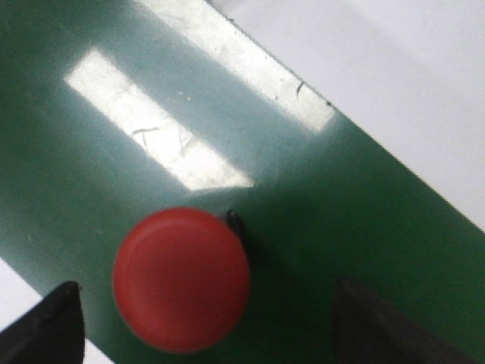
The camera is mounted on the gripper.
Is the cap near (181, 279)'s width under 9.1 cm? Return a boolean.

True

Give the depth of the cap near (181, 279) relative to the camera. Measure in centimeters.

Approx. 10.8 cm.

